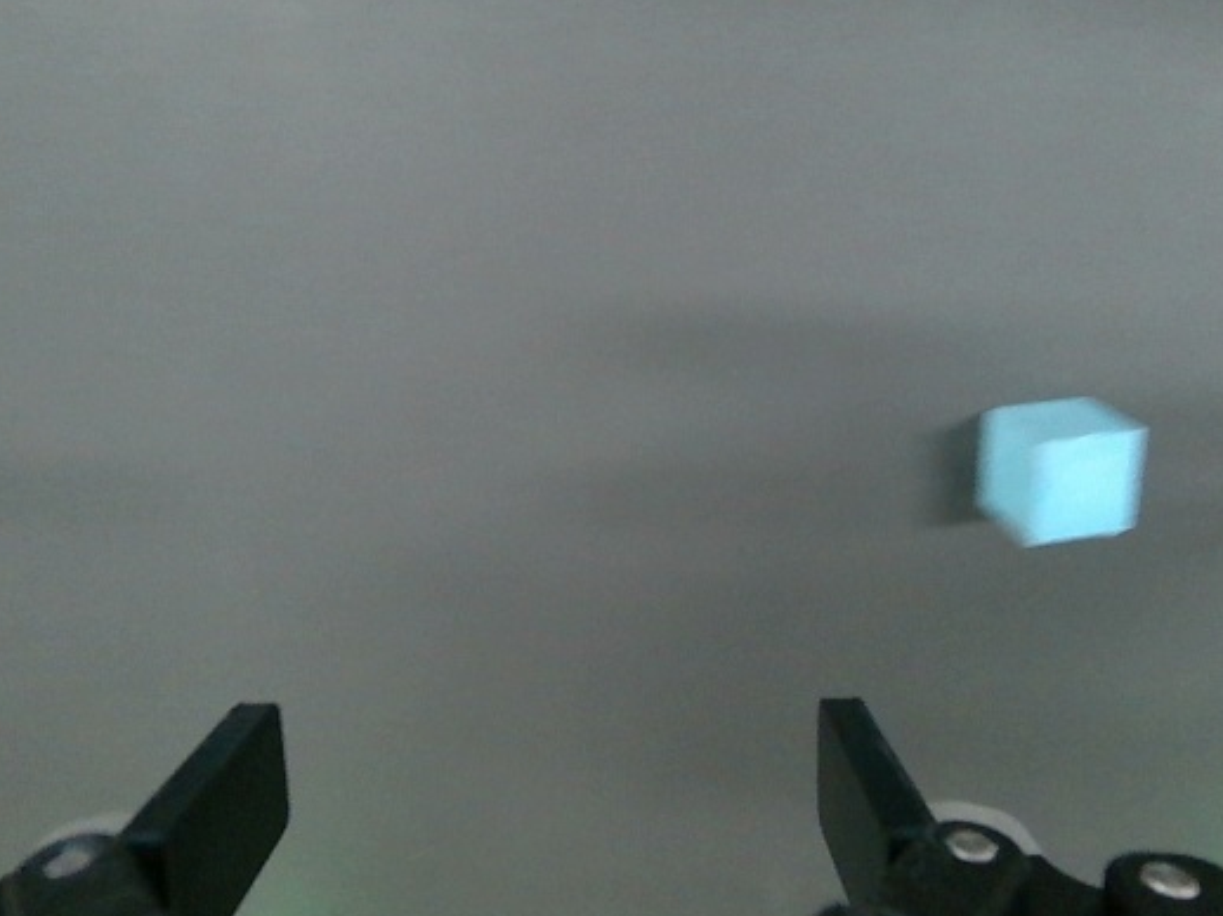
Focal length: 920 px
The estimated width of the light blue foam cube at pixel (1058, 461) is 8.8 centimetres.
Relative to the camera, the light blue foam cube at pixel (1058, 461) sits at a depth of 48.1 centimetres.
